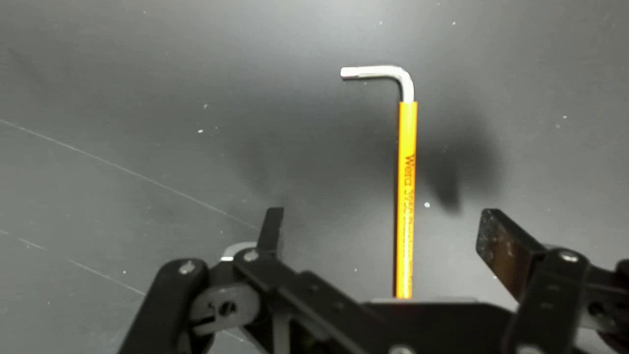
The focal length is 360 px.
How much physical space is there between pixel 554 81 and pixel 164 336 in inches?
7.30

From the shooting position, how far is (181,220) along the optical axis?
19.7 centimetres

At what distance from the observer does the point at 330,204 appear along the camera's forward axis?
189 millimetres

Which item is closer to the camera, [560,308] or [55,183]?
[560,308]

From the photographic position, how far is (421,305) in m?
0.10

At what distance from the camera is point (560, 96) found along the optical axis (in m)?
0.17

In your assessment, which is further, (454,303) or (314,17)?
(314,17)

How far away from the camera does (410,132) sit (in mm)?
172

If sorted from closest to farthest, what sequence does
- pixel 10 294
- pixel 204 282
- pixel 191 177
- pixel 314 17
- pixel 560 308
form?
pixel 560 308
pixel 204 282
pixel 314 17
pixel 191 177
pixel 10 294

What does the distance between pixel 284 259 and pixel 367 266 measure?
0.05 m

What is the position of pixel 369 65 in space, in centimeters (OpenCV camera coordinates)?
(2.5, -5.4, 17.1)

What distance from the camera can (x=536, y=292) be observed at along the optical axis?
0.297 ft

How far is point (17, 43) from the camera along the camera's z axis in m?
0.18

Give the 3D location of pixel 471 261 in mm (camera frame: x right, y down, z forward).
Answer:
(82, 44, 191)

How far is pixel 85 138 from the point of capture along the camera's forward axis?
0.621 feet

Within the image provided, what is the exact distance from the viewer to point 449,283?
19.5 centimetres

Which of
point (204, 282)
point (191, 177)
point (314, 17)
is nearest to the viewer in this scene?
point (204, 282)

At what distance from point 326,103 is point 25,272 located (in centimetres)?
20.2

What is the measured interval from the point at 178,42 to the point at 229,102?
0.04m

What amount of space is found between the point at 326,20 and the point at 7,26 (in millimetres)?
157

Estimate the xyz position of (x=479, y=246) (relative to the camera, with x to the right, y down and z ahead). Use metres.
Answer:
(0.072, 0.030, 0.160)

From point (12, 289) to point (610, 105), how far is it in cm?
33.8

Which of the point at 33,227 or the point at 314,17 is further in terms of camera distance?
the point at 33,227
